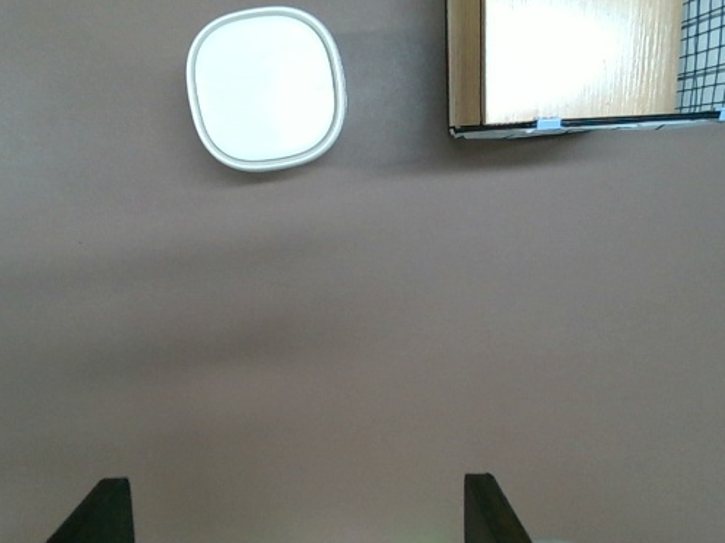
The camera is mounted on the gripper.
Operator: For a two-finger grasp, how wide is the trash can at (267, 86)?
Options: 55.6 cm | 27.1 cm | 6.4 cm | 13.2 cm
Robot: 13.2 cm
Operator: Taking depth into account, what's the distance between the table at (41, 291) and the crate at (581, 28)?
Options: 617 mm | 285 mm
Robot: 617 mm
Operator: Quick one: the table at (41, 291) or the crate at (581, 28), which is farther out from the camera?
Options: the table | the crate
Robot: the table
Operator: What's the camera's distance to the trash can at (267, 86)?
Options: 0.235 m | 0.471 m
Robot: 0.471 m
